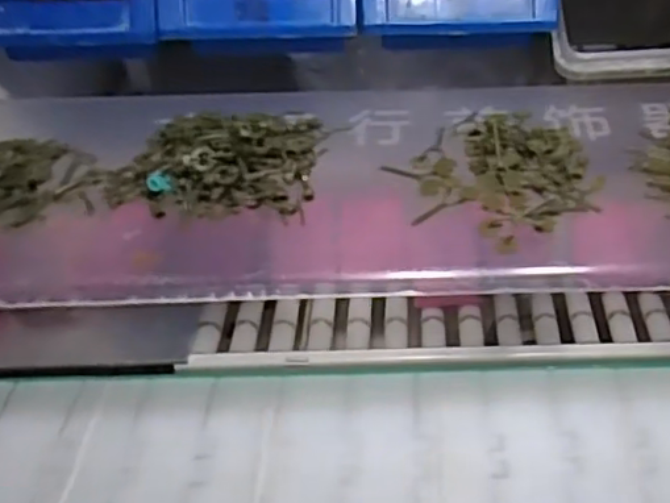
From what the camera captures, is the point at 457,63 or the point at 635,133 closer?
the point at 635,133

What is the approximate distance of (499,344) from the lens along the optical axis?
463 mm

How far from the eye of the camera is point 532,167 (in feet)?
1.317

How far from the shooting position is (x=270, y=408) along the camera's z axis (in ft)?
1.410

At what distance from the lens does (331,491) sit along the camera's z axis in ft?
1.270

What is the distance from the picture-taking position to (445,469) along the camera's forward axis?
38.7cm

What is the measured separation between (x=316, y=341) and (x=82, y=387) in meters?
0.134

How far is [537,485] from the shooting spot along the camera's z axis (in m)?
0.374

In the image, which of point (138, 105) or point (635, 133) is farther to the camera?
point (138, 105)

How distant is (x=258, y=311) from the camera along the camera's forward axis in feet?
1.663

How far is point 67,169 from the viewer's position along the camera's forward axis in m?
0.447

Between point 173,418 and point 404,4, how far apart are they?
283 mm

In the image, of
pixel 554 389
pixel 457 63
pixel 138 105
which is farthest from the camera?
pixel 138 105

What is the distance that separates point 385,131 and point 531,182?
10.0 cm

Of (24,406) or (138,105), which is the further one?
(138,105)

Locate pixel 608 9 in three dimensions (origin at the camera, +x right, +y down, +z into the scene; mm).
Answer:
(236, -207, 635)

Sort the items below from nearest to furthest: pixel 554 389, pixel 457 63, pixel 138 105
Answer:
pixel 554 389
pixel 457 63
pixel 138 105

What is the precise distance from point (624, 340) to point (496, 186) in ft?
0.464

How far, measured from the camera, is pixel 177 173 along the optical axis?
42.1 centimetres

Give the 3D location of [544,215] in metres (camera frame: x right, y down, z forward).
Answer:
(0.107, -0.018, 0.378)

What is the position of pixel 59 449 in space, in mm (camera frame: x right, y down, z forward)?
(-141, 104, 426)

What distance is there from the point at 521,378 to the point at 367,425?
91 millimetres

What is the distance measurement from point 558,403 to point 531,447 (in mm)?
33
